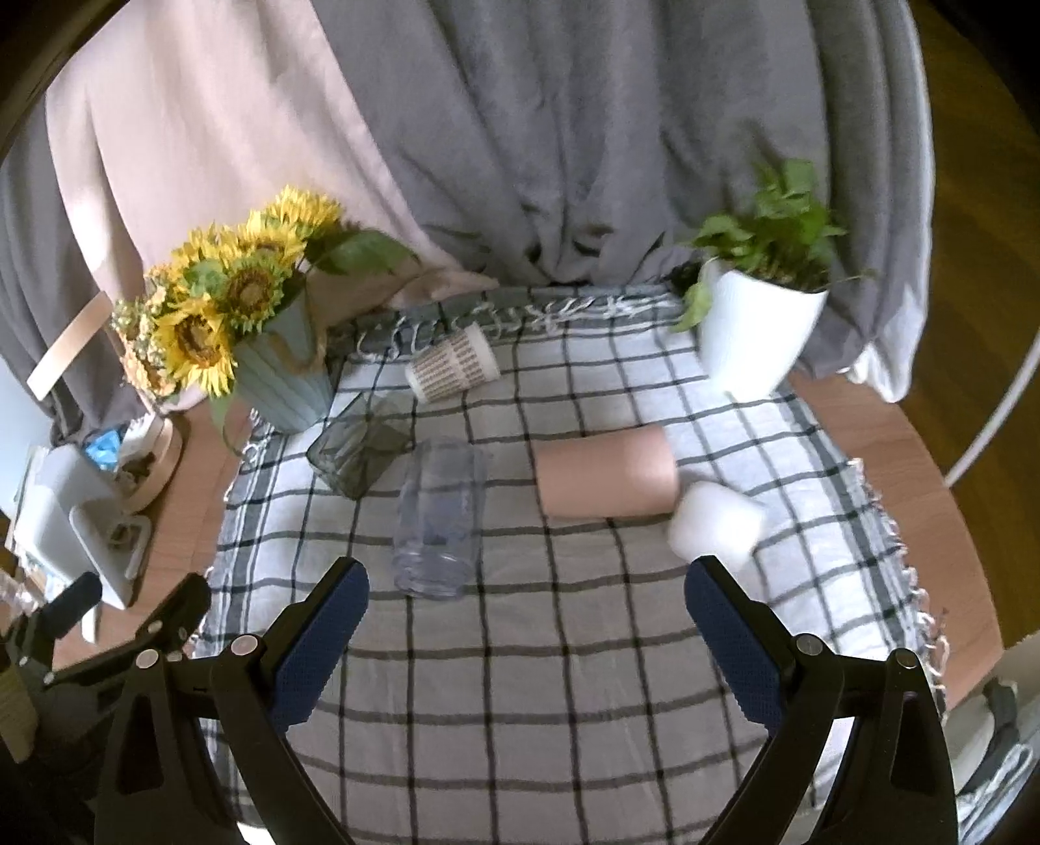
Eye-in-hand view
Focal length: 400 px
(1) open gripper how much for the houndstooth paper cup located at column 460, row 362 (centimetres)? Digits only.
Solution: 5.9
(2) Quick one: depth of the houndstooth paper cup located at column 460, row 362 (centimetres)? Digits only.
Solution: 41.9
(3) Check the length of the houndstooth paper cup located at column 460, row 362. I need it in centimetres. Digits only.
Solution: 9.6
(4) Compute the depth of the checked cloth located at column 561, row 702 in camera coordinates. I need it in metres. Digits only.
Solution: 0.247
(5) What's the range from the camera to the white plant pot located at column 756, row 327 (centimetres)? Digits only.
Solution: 33.7
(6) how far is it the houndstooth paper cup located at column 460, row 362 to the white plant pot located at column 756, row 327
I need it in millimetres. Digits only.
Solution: 310
